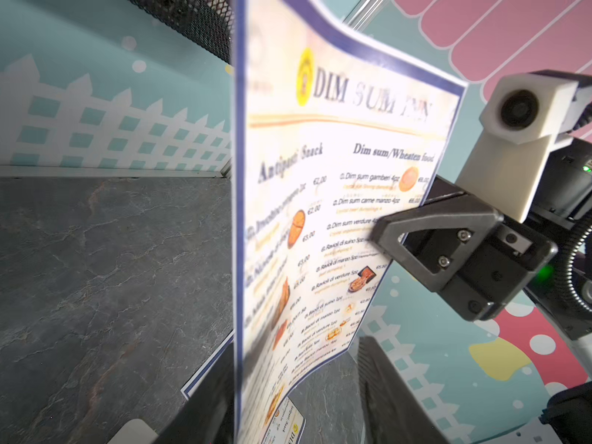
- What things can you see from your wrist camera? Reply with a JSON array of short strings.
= ["printed sheet with food pictures", "robot gripper", "dark tabletop", "colourful backdrop", "black mesh object"]
- What's the 3D distance the point at (x=70, y=216) to the point at (x=389, y=51)? Give it in cm. Just the number.
= 47.7
- How far is the point at (x=509, y=22) located from the menu at (x=324, y=231)? Give it in cm. Just the number.
= 72.6
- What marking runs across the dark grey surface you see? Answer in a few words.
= Thin, pale marble-like veins
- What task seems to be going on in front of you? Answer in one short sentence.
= A robot gripper is holding up a dim sum menu.
